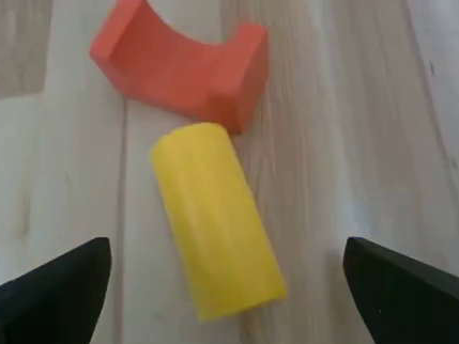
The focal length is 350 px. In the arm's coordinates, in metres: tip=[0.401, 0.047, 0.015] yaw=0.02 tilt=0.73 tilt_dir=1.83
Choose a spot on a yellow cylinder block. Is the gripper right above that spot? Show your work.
Yellow cylinder block: pixel (217, 218)
Where the gripper would land: (229, 254)
Gap right in the image ≈ -0.002 m
Gap up in the image ≈ 0.009 m
Image right, in the arm's axes = (cos(yaw), sin(yaw)) = (cos(0.02), sin(0.02)) = (1.000, 0.020)
Image up, in the arm's axes = (-sin(yaw), cos(yaw)) = (-0.020, 1.000)
Move = gap right * image right + gap up * image up = -0.002 * (1.000, 0.020) + 0.009 * (-0.020, 1.000) = (-0.002, 0.009) m
New position = tip + move = (0.401, 0.047) + (-0.002, 0.009) = (0.399, 0.056) m
Length of the move = sqrt((-0.002)^2 + 0.009^2) = 0.009 m
Lined up (within 0.02 m)? 0.009 < 0.02, so yes
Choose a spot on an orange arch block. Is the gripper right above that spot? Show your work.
Orange arch block: pixel (176, 65)
Where the gripper would land: (229, 254)
Gap right in the image ≈ -0.018 m
Gap up in the image ≈ 0.072 m
Image right, in the arm's axes = (cos(yaw), sin(yaw)) = (cos(0.02), sin(0.02)) = (1.000, 0.020)
Image up, in the arm's axes = (-sin(yaw), cos(yaw)) = (-0.020, 1.000)
Move = gap right * image right + gap up * image up = -0.018 * (1.000, 0.020) + 0.072 * (-0.020, 1.000) = (-0.019, 0.072) m
New position = tip + move = (0.401, 0.047) + (-0.019, 0.072) = (0.382, 0.119) m
Length of the move = sqrt((-0.019)^2 + 0.072^2) = 0.074 m
Lined up (within 0.02 m)? 0.074 >= 0.02, so no
